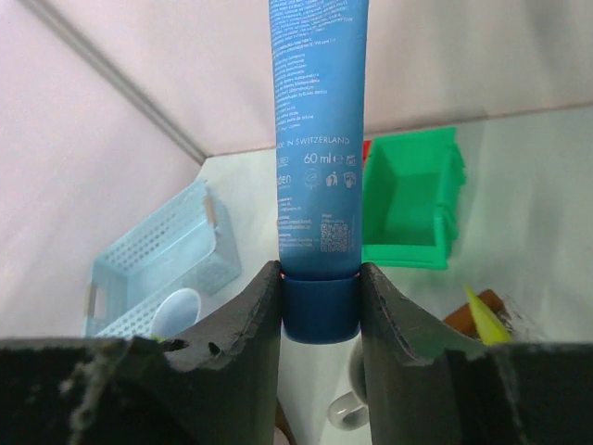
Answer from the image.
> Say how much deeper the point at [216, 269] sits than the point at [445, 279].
18.6 cm
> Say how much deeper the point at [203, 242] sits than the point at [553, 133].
29.5 cm
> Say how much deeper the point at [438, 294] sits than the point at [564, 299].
7.8 cm
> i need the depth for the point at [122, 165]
88.0 cm
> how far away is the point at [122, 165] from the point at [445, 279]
71.3 cm
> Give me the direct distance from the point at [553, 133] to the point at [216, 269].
52.9 cm
